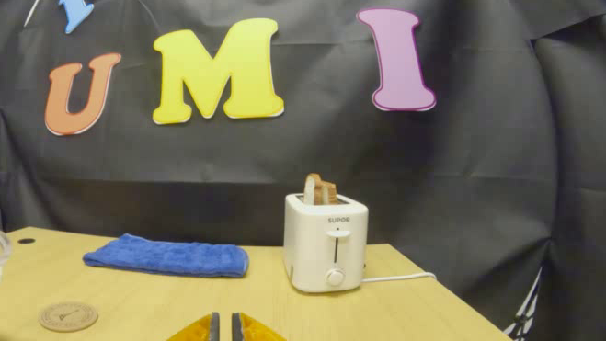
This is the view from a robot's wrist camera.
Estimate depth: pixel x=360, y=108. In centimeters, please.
About 64.9 cm
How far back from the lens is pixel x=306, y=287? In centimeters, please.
About 44.8 cm
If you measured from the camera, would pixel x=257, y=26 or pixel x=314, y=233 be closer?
Pixel x=314, y=233
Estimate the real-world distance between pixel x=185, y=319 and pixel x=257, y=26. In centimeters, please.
About 76.0 cm
